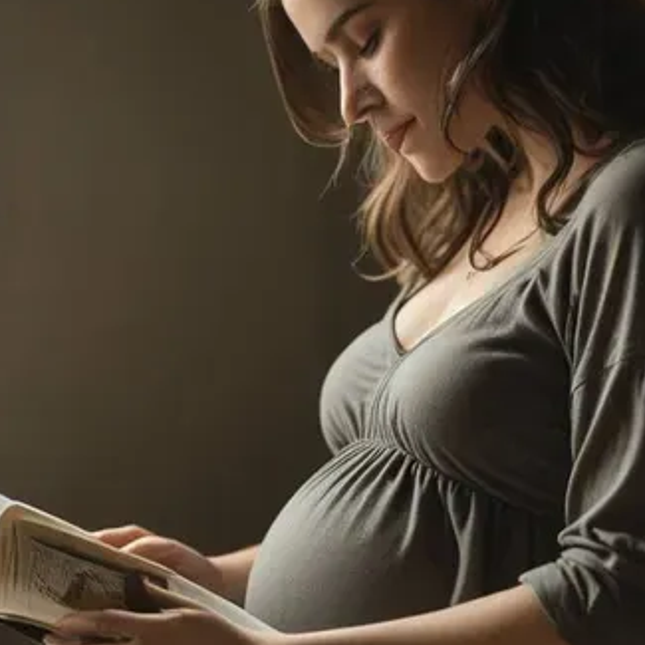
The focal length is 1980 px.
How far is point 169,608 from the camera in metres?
1.41

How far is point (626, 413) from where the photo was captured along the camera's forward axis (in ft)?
4.73

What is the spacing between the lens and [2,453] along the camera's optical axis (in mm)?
2174

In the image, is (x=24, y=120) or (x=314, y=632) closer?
(x=314, y=632)

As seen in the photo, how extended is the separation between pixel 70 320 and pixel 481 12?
31.5 inches

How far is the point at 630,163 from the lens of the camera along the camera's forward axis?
1507mm

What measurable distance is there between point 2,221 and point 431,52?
0.76 metres

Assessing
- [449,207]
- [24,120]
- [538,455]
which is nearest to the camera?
[538,455]

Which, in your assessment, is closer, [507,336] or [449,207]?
[507,336]

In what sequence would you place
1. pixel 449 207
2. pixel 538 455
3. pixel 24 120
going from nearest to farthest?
pixel 538 455 → pixel 449 207 → pixel 24 120

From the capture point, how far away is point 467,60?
1551 millimetres

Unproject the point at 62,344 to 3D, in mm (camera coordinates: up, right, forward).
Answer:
(-24, -292, 2214)

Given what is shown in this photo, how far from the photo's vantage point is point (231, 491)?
2338 millimetres

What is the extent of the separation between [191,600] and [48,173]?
35.1 inches

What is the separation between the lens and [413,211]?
72.3 inches

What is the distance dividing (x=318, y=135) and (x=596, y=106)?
1.01 feet

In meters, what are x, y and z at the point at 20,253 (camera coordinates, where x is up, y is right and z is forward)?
(0.08, -0.33, 2.19)

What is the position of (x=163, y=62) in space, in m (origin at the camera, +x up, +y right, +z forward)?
(0.30, -0.18, 2.30)

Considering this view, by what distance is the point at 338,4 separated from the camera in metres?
1.57

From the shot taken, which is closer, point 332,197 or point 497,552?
point 497,552

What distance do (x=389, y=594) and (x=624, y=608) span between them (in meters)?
0.20

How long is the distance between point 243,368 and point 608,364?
0.94 m

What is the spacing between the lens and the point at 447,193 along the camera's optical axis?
1.80 meters
